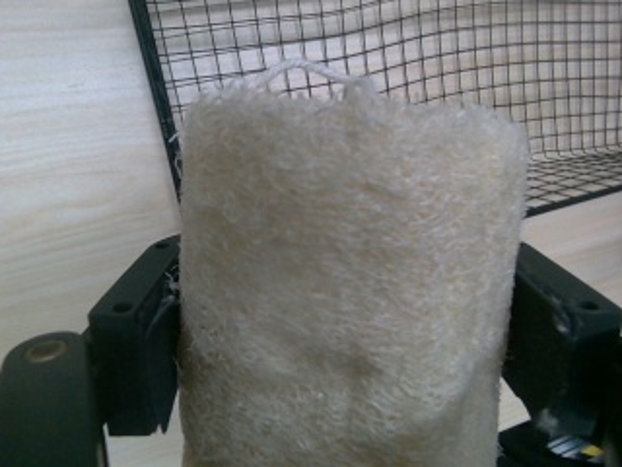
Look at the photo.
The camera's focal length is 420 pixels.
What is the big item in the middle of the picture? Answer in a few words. a loofah-like scrubbing sponge
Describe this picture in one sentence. A black gripper holds a fuzzy, cream-coloured scrubbing pad with a white cord loop over a pale wood-grain surface, with a black mesh container behind it.
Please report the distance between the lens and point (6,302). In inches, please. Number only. 8.3
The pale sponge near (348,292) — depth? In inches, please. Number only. 2.5
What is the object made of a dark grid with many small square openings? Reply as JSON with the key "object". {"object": "wire mesh basket"}
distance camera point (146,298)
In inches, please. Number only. 2.8
